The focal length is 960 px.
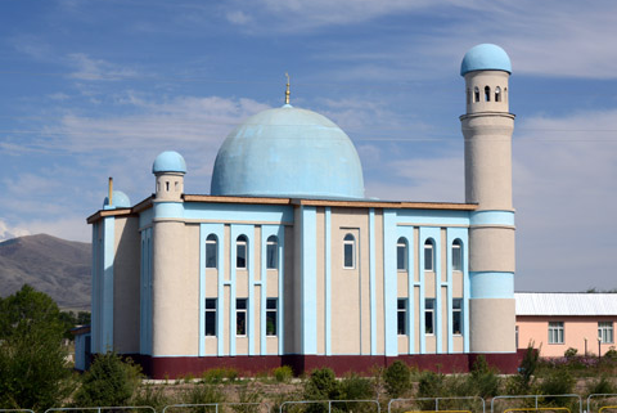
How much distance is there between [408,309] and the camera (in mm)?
41261

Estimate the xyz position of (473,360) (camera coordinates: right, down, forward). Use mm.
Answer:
(7215, 6738, 41780)

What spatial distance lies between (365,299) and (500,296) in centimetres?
641

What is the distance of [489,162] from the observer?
42.8 meters

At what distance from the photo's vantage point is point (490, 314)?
4204cm

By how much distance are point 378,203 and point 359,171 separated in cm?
511

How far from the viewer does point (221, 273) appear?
3931 centimetres

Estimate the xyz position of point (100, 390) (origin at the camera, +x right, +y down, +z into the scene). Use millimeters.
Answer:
(-5472, 4847, 25363)

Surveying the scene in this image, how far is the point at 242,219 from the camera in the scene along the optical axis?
1567 inches

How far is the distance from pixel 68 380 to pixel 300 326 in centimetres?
1768

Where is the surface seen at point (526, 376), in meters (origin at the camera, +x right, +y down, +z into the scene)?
(6.44, 5.01, 28.23)

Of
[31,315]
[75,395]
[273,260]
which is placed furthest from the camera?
[31,315]

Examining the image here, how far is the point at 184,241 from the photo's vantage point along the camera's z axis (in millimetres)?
38821

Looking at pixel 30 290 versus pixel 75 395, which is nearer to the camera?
pixel 75 395

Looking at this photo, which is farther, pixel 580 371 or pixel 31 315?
pixel 31 315

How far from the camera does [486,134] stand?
4295 centimetres

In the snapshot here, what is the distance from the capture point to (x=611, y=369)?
4174 centimetres

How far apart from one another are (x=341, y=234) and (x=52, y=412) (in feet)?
66.1

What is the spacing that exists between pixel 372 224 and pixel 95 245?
547 inches

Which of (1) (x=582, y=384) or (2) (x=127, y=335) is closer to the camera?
(1) (x=582, y=384)

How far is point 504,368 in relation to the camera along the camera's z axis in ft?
137

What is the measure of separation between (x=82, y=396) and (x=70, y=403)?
37 cm

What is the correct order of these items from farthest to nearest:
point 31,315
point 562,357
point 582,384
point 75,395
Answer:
point 31,315, point 562,357, point 582,384, point 75,395
